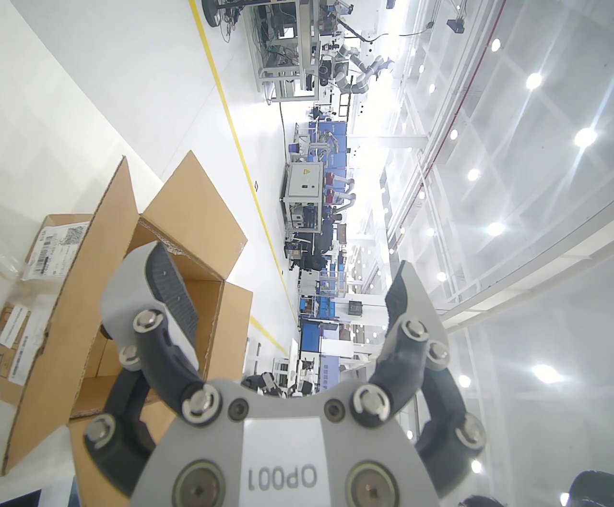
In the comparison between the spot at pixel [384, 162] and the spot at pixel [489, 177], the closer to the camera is the spot at pixel [489, 177].
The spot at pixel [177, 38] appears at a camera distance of 1.48 m.
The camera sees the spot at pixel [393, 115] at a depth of 6.93 m.
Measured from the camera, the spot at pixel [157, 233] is 0.33 m away.
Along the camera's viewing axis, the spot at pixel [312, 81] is 3.35 m out.
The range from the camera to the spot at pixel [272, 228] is 4.32 m.
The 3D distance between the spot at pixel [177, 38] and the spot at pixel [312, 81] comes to 2.42 m.
